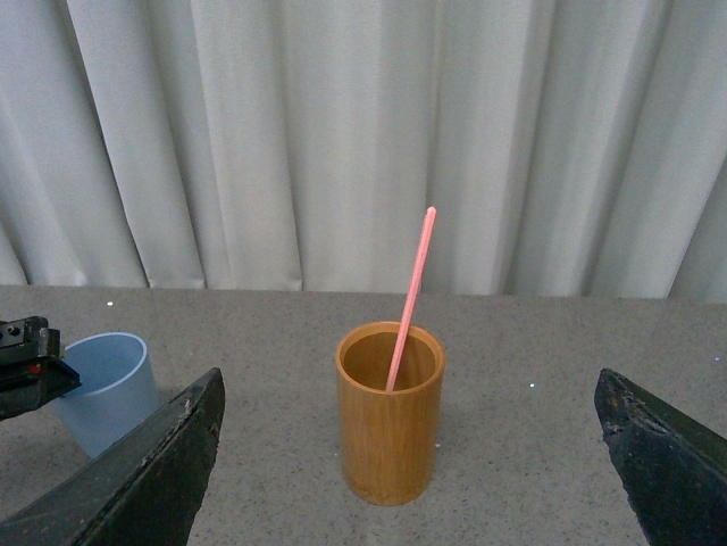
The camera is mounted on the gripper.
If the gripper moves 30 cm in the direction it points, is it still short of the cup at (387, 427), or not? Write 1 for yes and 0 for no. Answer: 0
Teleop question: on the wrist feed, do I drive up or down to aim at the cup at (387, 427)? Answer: down
